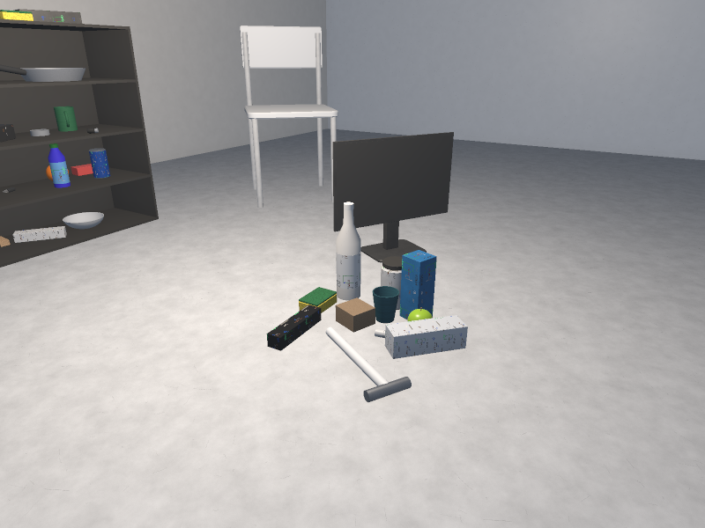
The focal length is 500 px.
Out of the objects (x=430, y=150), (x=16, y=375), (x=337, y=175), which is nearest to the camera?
(x=16, y=375)

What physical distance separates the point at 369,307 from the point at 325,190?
1.562m

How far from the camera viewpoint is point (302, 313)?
1397 mm

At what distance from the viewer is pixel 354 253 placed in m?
1.509

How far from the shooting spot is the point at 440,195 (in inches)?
77.73

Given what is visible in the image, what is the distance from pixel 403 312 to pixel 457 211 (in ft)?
3.791

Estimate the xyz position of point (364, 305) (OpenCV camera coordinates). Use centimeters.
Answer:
(3.4, 11.8, 141.6)

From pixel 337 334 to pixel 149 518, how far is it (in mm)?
621

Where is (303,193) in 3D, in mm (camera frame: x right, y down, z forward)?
(-273, -396, 2801)

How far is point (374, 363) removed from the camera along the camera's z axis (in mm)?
1240

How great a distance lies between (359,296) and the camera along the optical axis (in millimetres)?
1587

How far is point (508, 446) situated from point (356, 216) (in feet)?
3.389

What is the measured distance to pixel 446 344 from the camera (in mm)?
1285

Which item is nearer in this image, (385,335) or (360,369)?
(360,369)

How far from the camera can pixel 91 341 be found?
4.369 feet

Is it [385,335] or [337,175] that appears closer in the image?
[385,335]

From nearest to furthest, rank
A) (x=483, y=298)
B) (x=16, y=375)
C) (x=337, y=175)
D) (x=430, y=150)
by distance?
(x=16, y=375)
(x=483, y=298)
(x=337, y=175)
(x=430, y=150)

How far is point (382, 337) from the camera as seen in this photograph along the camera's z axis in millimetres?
1348

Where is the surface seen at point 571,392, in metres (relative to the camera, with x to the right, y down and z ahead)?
(0.494, 0.292, 1.134)

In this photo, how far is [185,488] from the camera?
2.883ft

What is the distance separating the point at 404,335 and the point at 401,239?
0.865m

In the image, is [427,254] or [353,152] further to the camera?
[353,152]

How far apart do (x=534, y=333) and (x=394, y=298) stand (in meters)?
0.395
